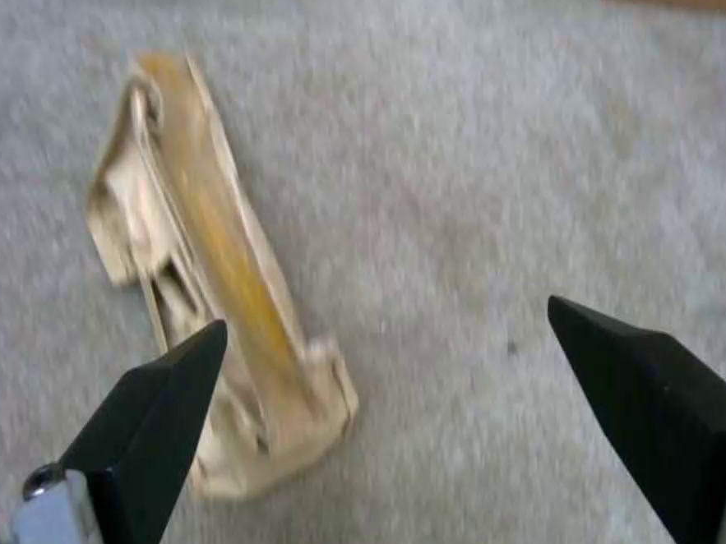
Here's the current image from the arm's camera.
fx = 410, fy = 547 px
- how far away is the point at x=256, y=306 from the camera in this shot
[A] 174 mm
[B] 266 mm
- [A]
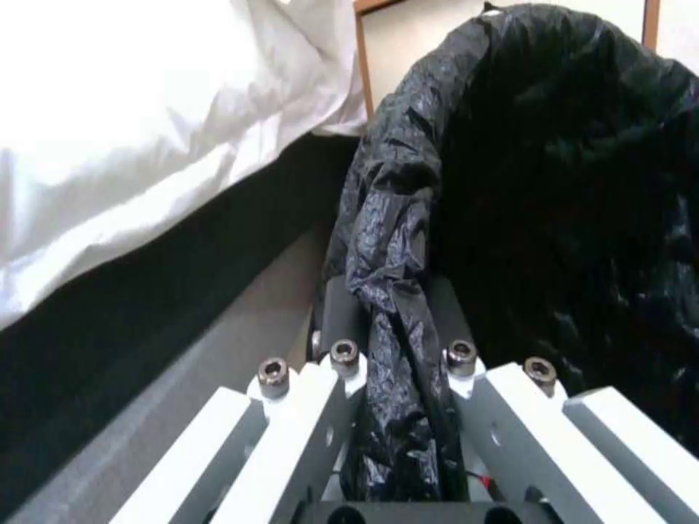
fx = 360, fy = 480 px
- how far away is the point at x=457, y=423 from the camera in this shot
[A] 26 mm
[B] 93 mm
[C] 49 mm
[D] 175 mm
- [B]
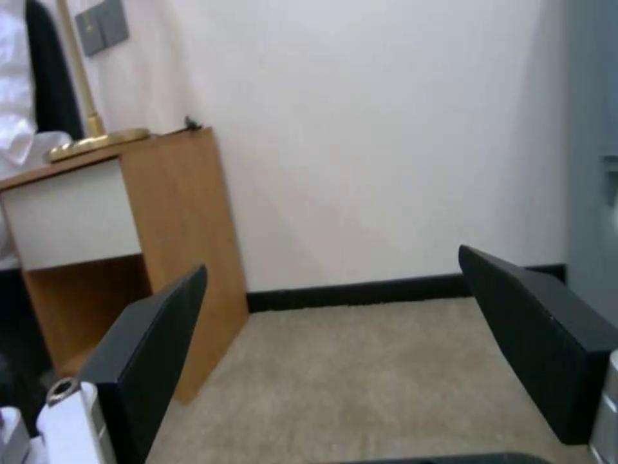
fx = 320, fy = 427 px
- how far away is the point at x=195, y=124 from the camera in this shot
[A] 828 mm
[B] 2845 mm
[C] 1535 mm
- [A]
